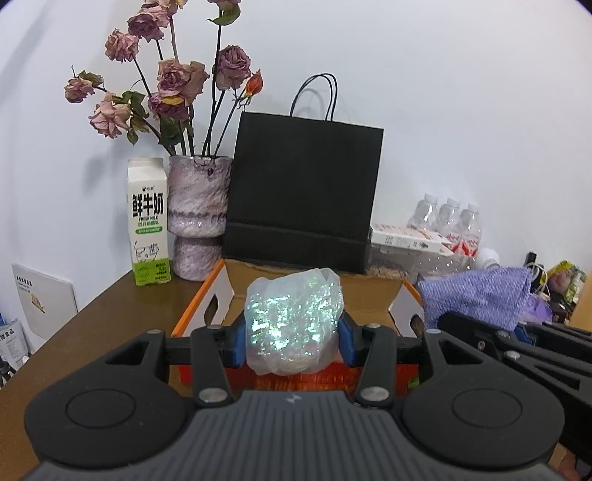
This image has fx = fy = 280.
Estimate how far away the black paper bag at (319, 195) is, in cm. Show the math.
Physical span ~ 25.2 cm
Edges: (230, 182), (372, 203)
Apparent span = sqrt((372 - 230)**2 + (203 - 182)**2) = 144 px
Depth = focal length * physical span / apparent span = 280 * 25.2 / 144 = 49.0 cm
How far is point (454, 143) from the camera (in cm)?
53.0
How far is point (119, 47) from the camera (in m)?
0.31
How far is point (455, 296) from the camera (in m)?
0.15
